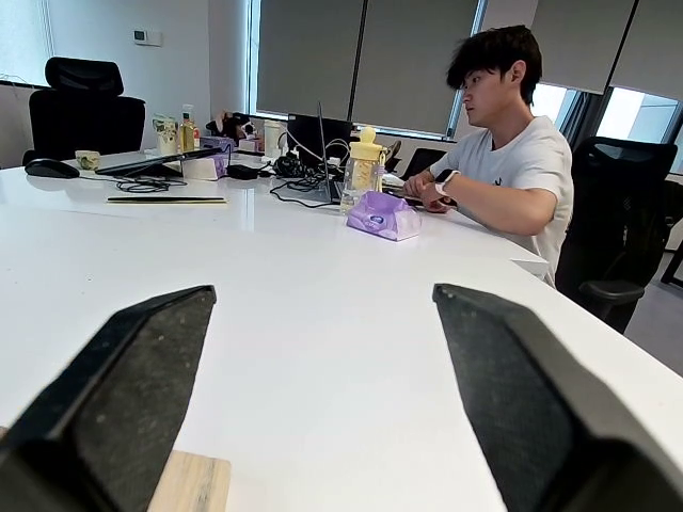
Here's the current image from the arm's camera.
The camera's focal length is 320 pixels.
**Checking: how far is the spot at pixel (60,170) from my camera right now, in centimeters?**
Somewhere near 68.4 cm.

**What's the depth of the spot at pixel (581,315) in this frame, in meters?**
Roughly 0.391 m from the viewpoint.

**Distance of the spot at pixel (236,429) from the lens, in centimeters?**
About 19.1 cm.

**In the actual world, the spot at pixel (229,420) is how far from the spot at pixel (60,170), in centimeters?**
Around 77.8 cm, point to point.

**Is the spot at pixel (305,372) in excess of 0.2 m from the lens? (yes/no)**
Yes

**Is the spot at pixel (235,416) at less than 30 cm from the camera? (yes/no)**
Yes

